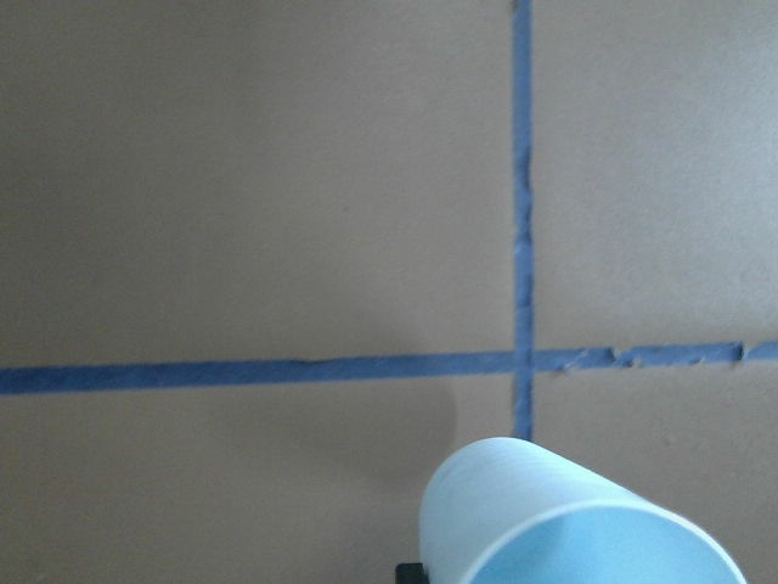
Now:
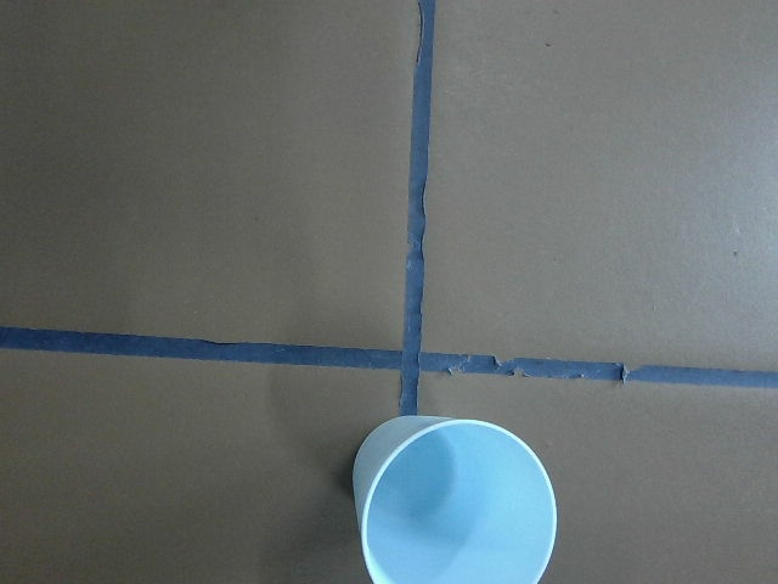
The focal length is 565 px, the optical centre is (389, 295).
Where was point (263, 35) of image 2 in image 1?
[221, 48]
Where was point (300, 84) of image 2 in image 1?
[272, 105]
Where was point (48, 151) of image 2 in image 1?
out of view
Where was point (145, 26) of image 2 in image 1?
[72, 47]
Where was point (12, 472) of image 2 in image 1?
out of view
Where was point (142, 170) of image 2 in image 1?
[84, 230]
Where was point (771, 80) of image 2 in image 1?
out of view
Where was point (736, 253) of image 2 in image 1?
out of view
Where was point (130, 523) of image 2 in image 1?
out of view
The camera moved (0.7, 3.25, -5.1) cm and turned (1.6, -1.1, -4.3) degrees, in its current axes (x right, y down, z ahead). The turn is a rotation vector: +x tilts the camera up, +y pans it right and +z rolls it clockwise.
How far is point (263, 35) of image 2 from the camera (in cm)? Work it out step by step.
Same point in image 1: (221, 48)
Lens distortion: small
Corrected for the turn = (221, 48) rotated by (-1.6, 1.1, 4.3) degrees = (253, 57)
Disparity in y = 57 - 35 = 22 px
Pixels from centre = 57 - 295 = -238 px
Depth = (focal length * move down - pixels from centre * move ahead) / disparity = (565 * 3.25 - (-238) * (-5.1)) / 22 = (1836.25 - 1213.8) / 22 = 622.45 / 22 = 28.3 cm
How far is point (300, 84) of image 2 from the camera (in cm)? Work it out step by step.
Same point in image 1: (272, 105)
Lens distortion: small
Corrected for the turn = (272, 105) rotated by (-1.6, 1.1, 4.3) degrees = (298, 115)
Disparity in y = 115 - 84 = 31 px
Pixels from centre = 115 - 295 = -180 px
Depth = (focal length * move down - pixels from centre * move ahead) / disparity = (565 * 3.25 - (-180) * (-5.1)) / 31 = (1836.25 - 918) / 31 = 918.25 / 31 = 29.6 cm
